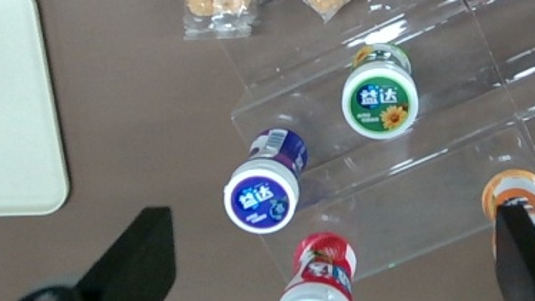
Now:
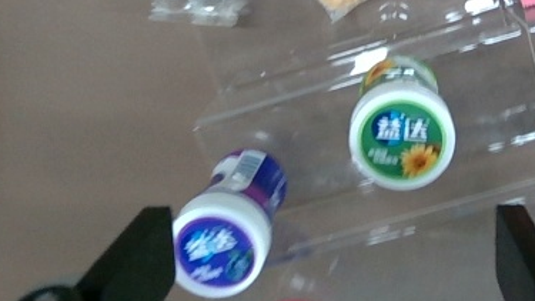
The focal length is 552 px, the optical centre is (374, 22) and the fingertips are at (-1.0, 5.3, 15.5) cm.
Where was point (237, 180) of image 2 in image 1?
[269, 150]
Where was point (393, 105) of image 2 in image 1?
[369, 80]
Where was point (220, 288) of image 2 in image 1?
[268, 226]
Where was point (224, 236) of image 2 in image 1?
[264, 190]
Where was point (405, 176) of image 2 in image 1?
[386, 129]
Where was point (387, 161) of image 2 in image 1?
[371, 120]
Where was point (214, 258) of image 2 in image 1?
[261, 206]
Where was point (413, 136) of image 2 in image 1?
[387, 100]
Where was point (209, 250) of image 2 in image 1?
[256, 200]
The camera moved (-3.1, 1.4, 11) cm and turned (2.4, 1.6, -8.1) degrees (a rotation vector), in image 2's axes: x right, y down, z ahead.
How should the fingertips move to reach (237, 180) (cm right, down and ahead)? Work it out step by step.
Match in image 1: (269, 150)
Lens distortion: small
Corrected for the turn = (269, 150) rotated by (-2.4, -1.6, 8.1) degrees = (233, 158)
Disparity in y = 158 - 180 = -22 px
Pixels from centre = 158 - 22 = 136 px
Depth = (focal length * move down - pixels from centre * move ahead) / disparity = (552 * 1.4 - 136 * 11) / (-22) = (772.8 - 1496) / (-22) = -723.2 / (-22) = 32.9 cm
Right of the camera = (x - centre x) * depth / focal length = (237 - 374) * 32.9 / 552 = -8.2 cm
Down from the camera = (y - centre y) * depth / focal length = (180 - 22) * 32.9 / 552 = 9.4 cm
From the fingertips = (right, down, depth) - fingertips = (-8.2, 9.4, 32.9) - (-1.0, 5.3, 15.5) = (-7.2, 4.1, 17.4) cm
Between the fingers? no
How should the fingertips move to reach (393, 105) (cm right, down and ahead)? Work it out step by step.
Match in image 1: (369, 80)
Lens distortion: small
Corrected for the turn = (369, 80) rotated by (-2.4, -1.6, 8.1) degrees = (344, 101)
Disparity in x = 344 - 393 = -49 px
Pixels from centre = 344 - 374 = -30 px
Depth = (focal length * move right - pixels from centre * move ahead) / disparity = (552 * (-3.1) - (-30) * 11) / (-49) = (-1711.2 - (-330)) / (-49) = -1381.2 / (-49) = 28.2 cm
Right of the camera = (x - centre x) * depth / focal length = (393 - 374) * 28.2 / 552 = 1.0 cm
Down from the camera = (y - centre y) * depth / focal length = (105 - 22) * 28.2 / 552 = 4.2 cm
From the fingertips = (right, down, depth) - fingertips = (1.0, 4.2, 28.2) - (-1.0, 5.3, 15.5) = (2.0, -1.1, 12.7) cm
Between the fingers? no
